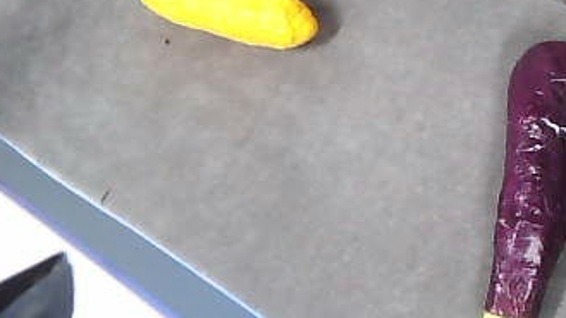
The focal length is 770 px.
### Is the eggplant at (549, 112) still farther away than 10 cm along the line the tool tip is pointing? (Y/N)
Y

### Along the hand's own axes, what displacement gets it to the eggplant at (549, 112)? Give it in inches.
right: 3.9 in / down: 2.4 in / forward: 9.6 in

